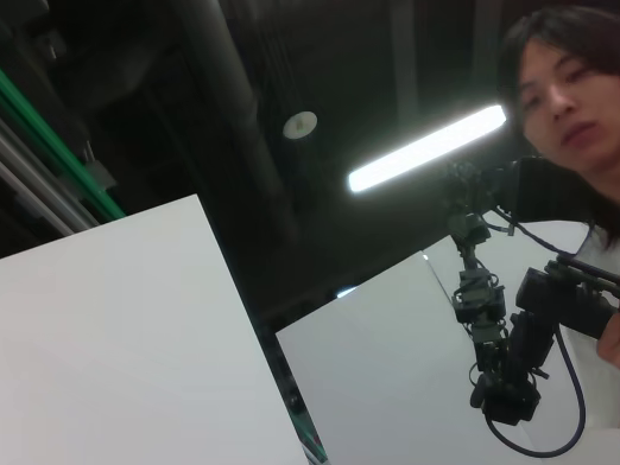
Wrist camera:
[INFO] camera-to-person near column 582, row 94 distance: 92 centimetres
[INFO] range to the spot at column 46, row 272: 94 centimetres
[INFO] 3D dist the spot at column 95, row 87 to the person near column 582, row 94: 203 centimetres
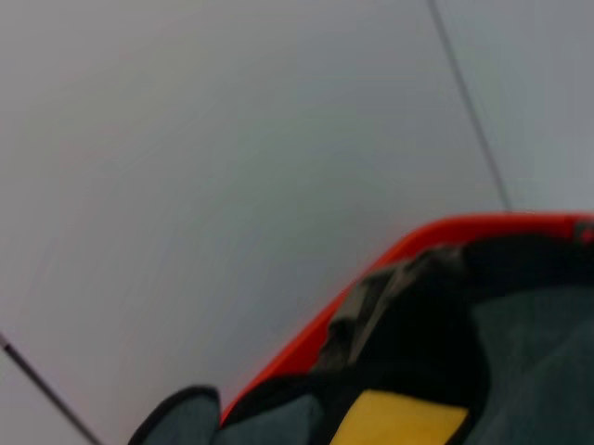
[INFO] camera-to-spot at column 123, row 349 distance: 30 centimetres
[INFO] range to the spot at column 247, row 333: 34 centimetres
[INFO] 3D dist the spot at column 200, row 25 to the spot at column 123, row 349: 18 centimetres
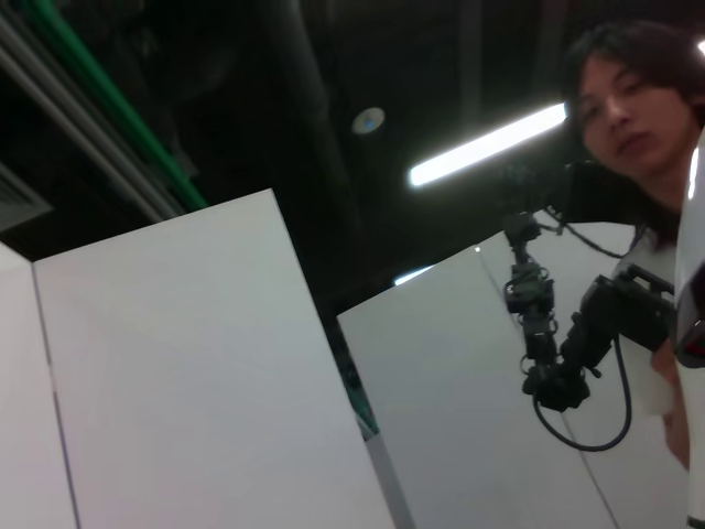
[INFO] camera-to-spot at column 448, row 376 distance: 153 centimetres
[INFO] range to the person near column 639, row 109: 94 centimetres
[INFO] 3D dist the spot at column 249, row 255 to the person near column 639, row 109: 58 centimetres
